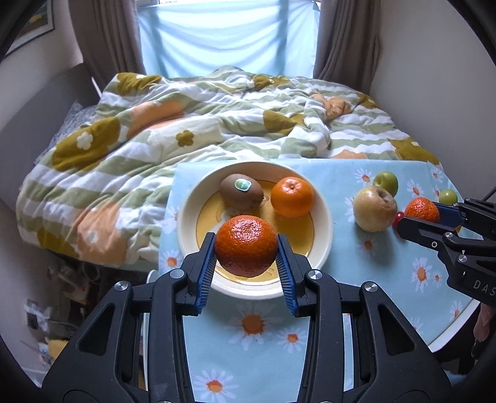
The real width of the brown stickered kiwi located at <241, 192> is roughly 62 millimetres.
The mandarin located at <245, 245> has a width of 35 millimetres.
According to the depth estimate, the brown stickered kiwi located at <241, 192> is 251 millimetres from the camera.
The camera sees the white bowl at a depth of 296 millimetres.
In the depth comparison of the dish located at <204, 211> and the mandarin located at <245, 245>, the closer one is the mandarin.
